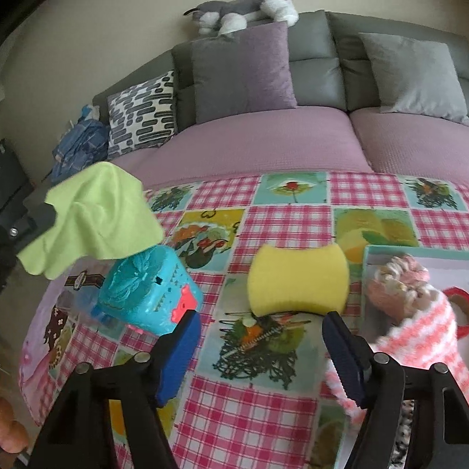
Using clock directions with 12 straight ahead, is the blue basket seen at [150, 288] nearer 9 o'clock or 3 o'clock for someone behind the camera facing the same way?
9 o'clock.
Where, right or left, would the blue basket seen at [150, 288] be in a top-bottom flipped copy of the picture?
Left.
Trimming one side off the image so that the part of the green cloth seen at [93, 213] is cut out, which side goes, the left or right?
Left.
